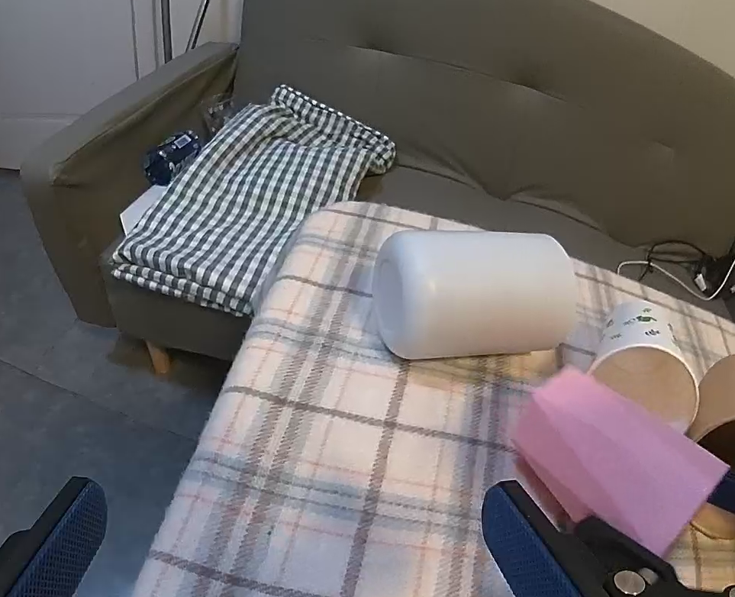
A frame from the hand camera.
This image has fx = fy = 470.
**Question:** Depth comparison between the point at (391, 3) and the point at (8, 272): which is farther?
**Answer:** The point at (8, 272).

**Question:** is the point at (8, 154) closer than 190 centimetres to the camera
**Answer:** Yes.

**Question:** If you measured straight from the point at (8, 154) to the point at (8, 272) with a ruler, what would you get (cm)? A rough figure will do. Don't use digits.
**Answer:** Sixty-six centimetres.

